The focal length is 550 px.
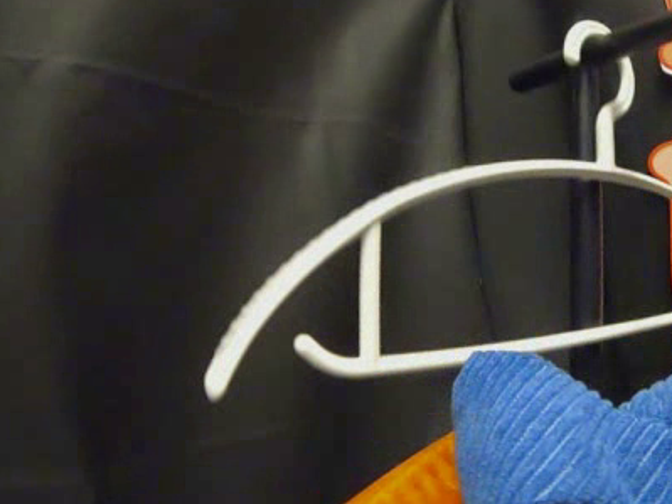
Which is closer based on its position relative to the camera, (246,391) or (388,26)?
(246,391)

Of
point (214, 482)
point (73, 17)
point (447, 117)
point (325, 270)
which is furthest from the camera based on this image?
point (447, 117)

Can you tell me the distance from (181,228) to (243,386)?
0.559 feet

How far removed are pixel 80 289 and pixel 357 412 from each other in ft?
1.088

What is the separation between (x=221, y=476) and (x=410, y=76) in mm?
592

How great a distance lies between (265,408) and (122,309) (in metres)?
0.176

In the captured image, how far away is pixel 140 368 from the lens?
0.424m

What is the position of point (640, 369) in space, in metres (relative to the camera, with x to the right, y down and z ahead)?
(0.376, 0.190, 0.605)

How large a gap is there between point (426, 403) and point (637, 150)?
44.4 cm

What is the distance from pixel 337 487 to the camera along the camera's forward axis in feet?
1.798

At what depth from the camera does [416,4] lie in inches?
27.81

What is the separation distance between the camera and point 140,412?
41.9 centimetres

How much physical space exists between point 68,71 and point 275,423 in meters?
0.394

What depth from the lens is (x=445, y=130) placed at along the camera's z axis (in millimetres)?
738

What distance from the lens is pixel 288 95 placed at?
1.789 ft

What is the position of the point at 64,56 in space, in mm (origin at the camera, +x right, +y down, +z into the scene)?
(-232, -157, 371)

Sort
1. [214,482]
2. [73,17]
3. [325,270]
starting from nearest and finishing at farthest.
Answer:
1. [73,17]
2. [214,482]
3. [325,270]

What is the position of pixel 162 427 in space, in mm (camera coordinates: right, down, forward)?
(-159, 172, 430)

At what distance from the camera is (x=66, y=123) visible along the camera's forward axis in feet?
1.244

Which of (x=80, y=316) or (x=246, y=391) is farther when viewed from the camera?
(x=246, y=391)

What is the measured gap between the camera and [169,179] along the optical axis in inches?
17.71

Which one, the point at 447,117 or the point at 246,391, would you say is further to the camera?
the point at 447,117

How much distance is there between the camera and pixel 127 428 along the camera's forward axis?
40.7cm
